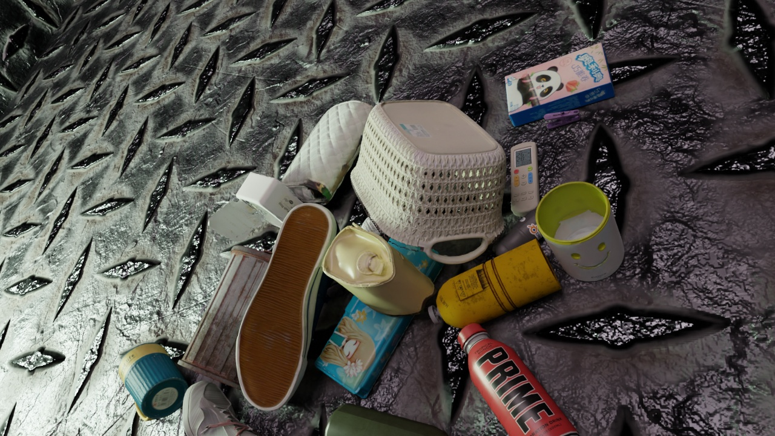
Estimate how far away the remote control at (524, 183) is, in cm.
80.6
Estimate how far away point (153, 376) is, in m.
0.89
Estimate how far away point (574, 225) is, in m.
0.62
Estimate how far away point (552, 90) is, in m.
0.84
